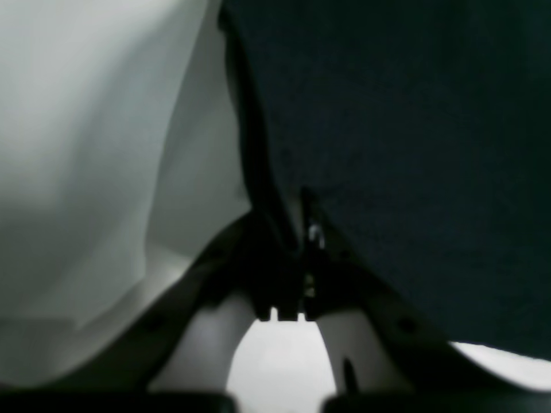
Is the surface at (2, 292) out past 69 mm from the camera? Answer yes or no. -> Yes.
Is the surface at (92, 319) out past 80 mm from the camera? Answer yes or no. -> Yes.
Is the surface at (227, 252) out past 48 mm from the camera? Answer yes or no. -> Yes.
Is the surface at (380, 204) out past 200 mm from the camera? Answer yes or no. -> No.
